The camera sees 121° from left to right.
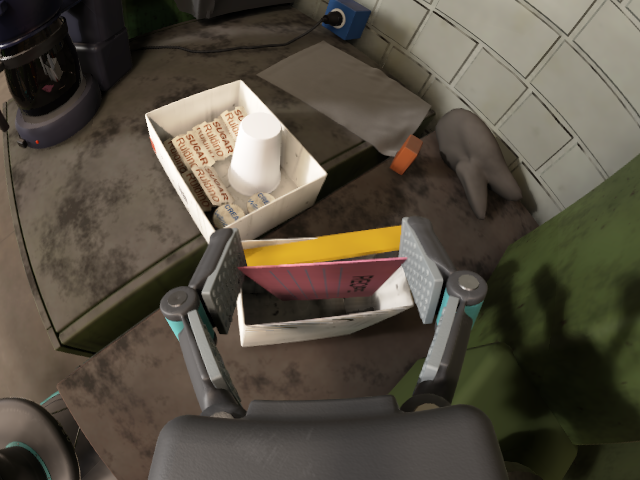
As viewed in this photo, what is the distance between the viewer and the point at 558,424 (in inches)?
7.51

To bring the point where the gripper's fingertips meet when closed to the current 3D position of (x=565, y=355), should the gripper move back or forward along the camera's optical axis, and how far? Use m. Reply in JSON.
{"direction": "forward", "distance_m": 0.028}

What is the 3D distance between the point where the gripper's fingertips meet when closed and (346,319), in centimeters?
9.3

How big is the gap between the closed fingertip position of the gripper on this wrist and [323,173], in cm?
22.4

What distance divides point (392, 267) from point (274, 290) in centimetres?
8.5

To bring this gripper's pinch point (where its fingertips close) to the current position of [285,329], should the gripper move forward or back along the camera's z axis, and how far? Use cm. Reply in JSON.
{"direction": "forward", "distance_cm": 7.5}

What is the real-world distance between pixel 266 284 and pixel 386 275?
0.226 feet

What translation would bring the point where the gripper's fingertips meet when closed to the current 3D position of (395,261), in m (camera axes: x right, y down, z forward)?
(0.033, 0.004, -0.002)

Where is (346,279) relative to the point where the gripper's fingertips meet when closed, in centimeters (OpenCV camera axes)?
(1.4, 1.6, 3.3)

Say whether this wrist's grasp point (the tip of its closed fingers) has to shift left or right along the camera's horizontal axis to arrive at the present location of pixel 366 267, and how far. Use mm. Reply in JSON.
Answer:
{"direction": "right", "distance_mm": 21}

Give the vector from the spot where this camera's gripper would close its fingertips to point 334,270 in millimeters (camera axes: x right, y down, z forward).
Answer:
(6, 9, 8)

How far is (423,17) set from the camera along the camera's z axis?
0.49 meters

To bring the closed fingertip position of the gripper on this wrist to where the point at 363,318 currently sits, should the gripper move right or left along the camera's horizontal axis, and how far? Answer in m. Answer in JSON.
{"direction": "right", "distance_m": 0.032}

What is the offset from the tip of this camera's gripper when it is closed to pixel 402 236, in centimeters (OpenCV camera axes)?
(3.8, -0.8, 0.1)

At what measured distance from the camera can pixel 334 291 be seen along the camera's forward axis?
8.37 inches

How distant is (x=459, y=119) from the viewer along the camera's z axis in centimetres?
43.7

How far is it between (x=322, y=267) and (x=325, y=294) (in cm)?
9.3

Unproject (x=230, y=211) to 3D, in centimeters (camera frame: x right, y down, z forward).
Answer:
(-10.4, -3.3, 33.9)

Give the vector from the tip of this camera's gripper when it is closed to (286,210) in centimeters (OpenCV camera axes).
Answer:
(-4.0, -4.0, 21.4)

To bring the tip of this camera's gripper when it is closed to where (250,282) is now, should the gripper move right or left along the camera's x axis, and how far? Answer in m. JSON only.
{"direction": "left", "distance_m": 0.069}
